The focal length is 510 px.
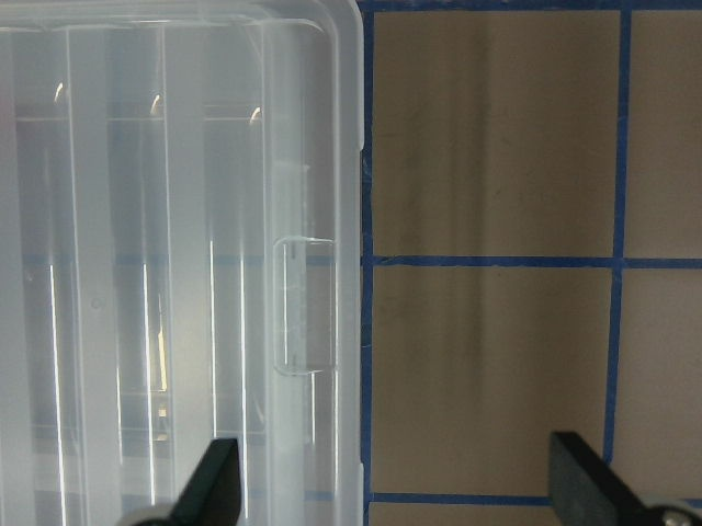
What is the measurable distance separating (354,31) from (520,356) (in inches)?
13.15

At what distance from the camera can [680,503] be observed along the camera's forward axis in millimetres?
503

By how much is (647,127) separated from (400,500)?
43.3cm

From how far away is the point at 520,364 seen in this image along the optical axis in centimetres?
49.9

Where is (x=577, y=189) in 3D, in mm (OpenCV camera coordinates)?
(213, -70, 484)

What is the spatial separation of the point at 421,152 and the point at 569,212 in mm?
152

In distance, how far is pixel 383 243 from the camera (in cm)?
49.4

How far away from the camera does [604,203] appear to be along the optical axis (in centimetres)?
48.3

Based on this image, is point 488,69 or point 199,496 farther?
point 488,69

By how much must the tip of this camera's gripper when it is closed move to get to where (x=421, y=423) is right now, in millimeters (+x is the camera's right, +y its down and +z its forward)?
(56, 102, 347)

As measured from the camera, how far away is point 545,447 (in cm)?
50.5

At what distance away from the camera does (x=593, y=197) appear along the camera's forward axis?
0.484 metres

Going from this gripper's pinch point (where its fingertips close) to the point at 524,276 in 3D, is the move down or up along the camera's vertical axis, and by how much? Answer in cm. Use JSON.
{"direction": "up", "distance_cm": 4.4}

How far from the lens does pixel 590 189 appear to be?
483mm

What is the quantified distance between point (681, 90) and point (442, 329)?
1.034 ft

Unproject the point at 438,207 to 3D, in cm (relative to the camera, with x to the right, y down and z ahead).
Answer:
(8.1, -5.3, 49.0)

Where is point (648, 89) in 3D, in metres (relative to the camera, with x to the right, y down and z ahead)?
(0.275, -0.162, 0.473)

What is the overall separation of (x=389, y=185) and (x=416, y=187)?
25 millimetres

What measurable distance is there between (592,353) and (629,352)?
35 mm

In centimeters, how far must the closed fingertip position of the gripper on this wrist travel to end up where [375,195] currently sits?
35.2

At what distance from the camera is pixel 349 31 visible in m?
0.345

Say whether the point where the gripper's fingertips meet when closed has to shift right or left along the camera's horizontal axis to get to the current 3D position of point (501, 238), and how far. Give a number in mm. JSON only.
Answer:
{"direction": "right", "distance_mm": 131}

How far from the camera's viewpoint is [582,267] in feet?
1.605
